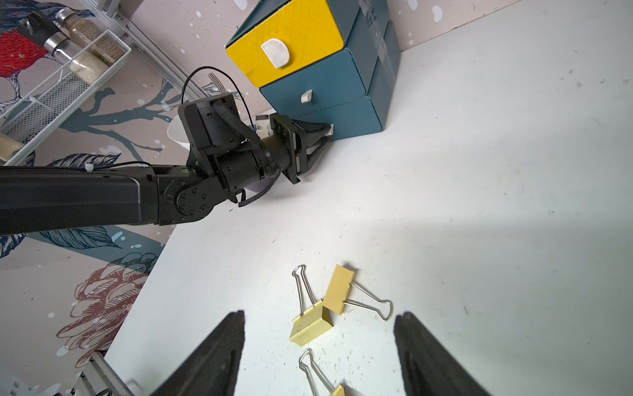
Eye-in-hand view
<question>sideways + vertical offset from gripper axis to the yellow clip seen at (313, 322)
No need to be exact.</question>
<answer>To line the gripper up with the yellow clip seen at (313, 322) in its own frame, it should move 1 cm to the left and 16 cm down.</answer>
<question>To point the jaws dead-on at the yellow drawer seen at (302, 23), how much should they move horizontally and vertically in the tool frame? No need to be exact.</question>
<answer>That's 2 cm to the left and 14 cm up.</answer>
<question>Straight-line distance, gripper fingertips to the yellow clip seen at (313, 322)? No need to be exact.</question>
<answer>That's about 19 cm.</answer>
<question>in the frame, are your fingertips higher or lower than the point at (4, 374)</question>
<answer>In the frame, the fingertips appear higher than the point at (4, 374).</answer>
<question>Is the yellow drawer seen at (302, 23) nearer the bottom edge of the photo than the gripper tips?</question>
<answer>No.</answer>
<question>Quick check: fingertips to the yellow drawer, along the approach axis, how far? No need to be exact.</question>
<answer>Looks like 28 cm.</answer>
